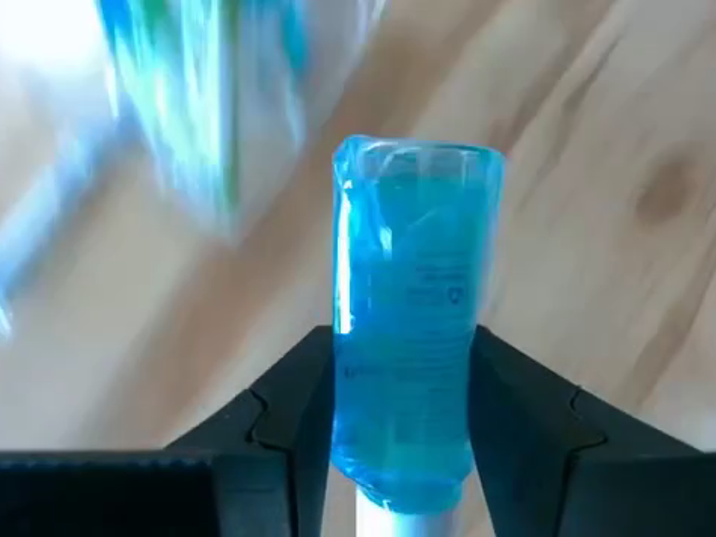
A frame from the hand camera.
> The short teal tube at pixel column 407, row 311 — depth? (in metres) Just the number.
0.093
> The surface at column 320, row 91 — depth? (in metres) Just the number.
0.238
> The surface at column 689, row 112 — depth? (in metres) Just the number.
0.229
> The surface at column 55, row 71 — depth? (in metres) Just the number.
0.247
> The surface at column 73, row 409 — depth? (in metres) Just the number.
0.200
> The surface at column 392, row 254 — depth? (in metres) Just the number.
0.091
